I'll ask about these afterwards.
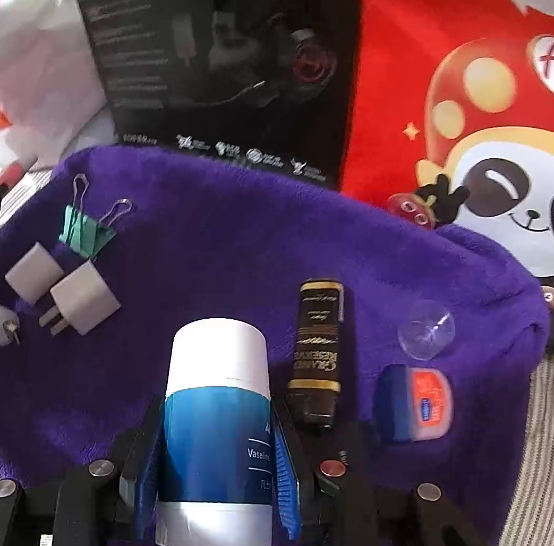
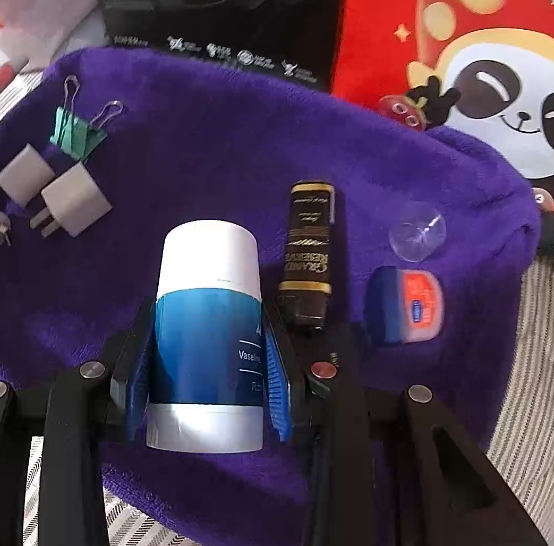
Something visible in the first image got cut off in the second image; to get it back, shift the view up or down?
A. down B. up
B. up
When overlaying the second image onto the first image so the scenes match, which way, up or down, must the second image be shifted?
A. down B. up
A. down
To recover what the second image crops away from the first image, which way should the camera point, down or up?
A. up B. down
A. up
